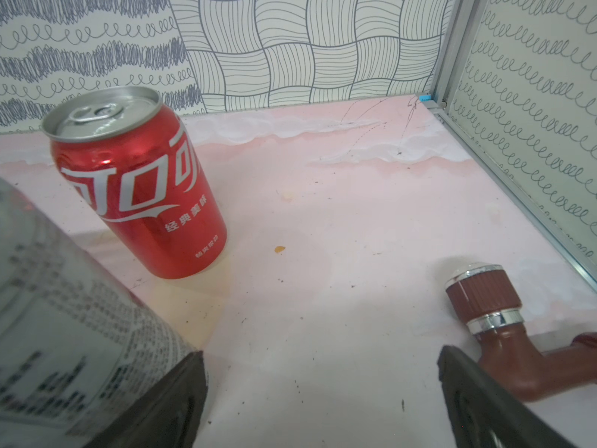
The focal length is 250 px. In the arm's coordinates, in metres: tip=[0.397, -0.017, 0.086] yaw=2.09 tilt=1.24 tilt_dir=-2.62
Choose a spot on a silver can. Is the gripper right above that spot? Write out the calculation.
Silver can: at (68, 347)
Where the gripper would land: (322, 405)
Offset right in the image: about -0.066 m
Offset up in the image: about -0.008 m, after correcting for the viewing angle (in raw pixels, the point is above the landing spot)
Image right, in the arm's axes = (cos(yaw), sin(yaw)) = (cos(2.09), sin(2.09)) = (-0.496, 0.868)
Image up, in the arm's axes = (-sin(yaw), cos(yaw)) = (-0.868, -0.496)
Move = offset right * image right + offset up * image up = -0.066 * (-0.496, 0.868) + (-0.008) * (-0.868, -0.496) = (0.040, -0.053) m
Goal = tip + move = (0.397, -0.017) + (0.040, -0.053) = (0.437, -0.070) m
Distance to move = sqrt(0.040^2 + (-0.053)^2) = 0.066 m
Lined up (within 0.02 m)? 0.066 >= 0.02, so no
